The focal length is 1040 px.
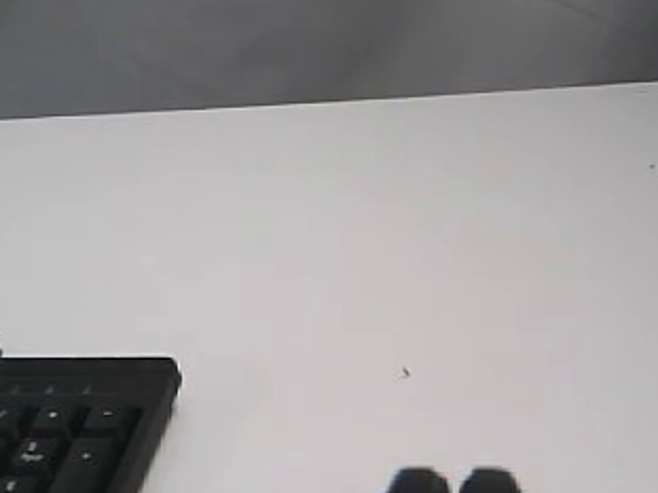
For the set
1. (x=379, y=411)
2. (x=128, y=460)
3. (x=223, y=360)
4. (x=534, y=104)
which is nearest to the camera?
(x=128, y=460)

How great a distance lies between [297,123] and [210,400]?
28.3cm

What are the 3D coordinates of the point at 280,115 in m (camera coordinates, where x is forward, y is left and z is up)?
(0.685, 0.031, 0.084)

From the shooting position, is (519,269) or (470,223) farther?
(470,223)

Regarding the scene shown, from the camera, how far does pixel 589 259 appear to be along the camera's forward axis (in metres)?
0.496

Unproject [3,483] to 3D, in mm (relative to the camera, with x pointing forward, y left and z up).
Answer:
(361, 108, -80)

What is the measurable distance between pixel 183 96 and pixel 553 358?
0.619 meters

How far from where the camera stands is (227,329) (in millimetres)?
474

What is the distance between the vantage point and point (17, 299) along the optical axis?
1.685ft

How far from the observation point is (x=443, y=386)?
0.421m

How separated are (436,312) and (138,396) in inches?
5.51

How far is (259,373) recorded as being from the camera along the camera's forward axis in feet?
1.447

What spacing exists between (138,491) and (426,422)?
0.360 ft

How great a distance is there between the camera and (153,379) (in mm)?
411

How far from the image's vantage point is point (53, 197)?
0.606 meters

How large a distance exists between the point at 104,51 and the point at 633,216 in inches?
22.75

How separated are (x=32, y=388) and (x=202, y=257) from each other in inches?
5.61

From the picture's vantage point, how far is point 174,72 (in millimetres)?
967

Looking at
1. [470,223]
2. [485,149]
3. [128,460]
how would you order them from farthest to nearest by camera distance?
[485,149] → [470,223] → [128,460]

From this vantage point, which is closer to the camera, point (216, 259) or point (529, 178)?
point (216, 259)

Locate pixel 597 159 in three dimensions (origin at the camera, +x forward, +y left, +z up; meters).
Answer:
(0.590, -0.154, 0.050)

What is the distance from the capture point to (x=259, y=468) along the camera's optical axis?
390 millimetres
